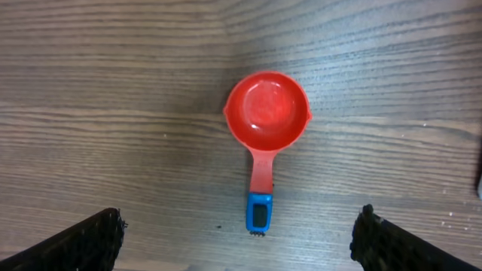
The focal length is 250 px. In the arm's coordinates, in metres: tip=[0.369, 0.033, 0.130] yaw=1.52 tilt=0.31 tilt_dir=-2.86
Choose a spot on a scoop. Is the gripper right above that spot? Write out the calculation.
Scoop: at (266, 109)
Spot straight below the gripper: (254, 156)
Offset right in the image ≈ 0.009 m
Offset up in the image ≈ 0.038 m
Image right, in the arm's axes = (cos(yaw), sin(yaw)) = (cos(1.52), sin(1.52)) = (0.051, 0.999)
Image up, in the arm's axes = (-sin(yaw), cos(yaw)) = (-0.999, 0.051)
Move = offset right * image right + offset up * image up = 0.009 * (0.051, 0.999) + 0.038 * (-0.999, 0.051) = (-0.038, 0.011) m
Target = tip + move = (0.369, 0.033) + (-0.038, 0.011) = (0.331, 0.044) m
Distance to move = sqrt((-0.038)^2 + 0.011^2) = 0.040 m
Lined up (within 0.02 m)? 0.040 >= 0.02, so no
